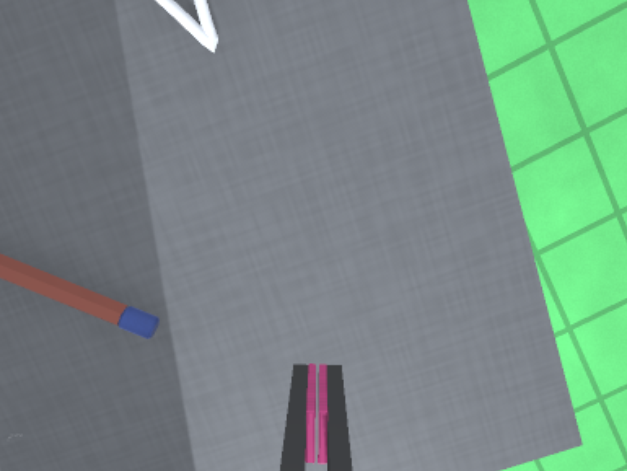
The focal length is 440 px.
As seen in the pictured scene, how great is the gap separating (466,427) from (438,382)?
0.03 meters

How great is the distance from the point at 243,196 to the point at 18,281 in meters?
0.10

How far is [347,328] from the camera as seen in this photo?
0.631 feet

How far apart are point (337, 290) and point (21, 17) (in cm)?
16.5

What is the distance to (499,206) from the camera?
0.19 m

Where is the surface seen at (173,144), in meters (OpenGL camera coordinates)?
(-0.057, 0.037, -0.180)

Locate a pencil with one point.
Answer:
[25,276]

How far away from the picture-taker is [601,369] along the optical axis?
19.7 centimetres

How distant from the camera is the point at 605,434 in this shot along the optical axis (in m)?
0.20

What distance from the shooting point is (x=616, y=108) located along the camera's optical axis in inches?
7.19

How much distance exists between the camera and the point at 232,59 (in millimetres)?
177

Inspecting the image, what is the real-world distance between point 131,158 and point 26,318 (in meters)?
0.08

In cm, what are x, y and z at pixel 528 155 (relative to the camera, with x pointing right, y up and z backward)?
(8.9, 3.3, -18.4)

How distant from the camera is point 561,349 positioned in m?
0.20

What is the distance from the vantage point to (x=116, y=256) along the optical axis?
186 mm
